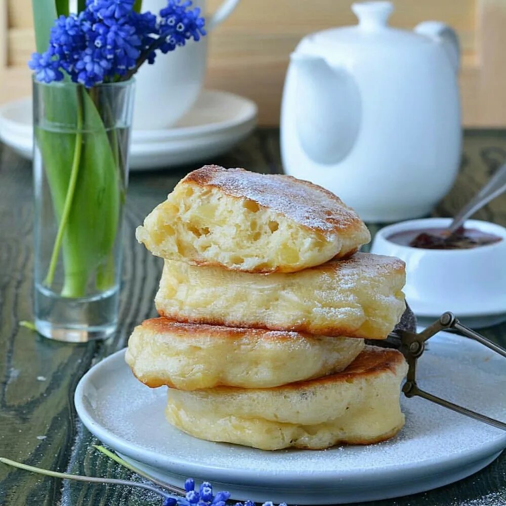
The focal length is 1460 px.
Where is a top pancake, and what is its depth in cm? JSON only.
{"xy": [251, 222], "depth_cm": 47.5}
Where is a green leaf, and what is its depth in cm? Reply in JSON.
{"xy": [87, 193], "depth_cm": 60.6}
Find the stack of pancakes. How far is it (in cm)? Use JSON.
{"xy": [269, 315], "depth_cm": 47.5}
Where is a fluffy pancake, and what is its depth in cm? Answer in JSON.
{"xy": [290, 297], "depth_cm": 47.2}
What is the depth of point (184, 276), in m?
0.491
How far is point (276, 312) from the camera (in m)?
0.474
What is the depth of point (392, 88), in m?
0.784
